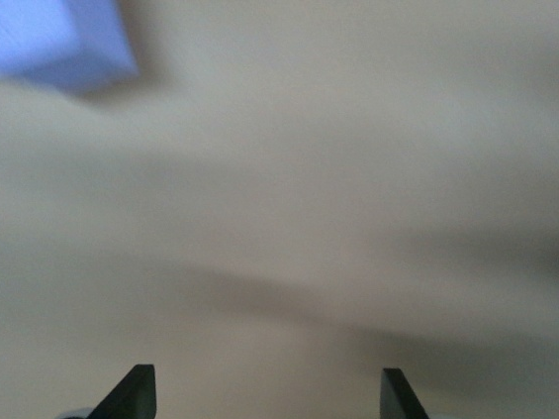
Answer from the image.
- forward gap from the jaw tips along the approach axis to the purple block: 5.9 cm.
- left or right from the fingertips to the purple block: Left.
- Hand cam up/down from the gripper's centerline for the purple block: Up.
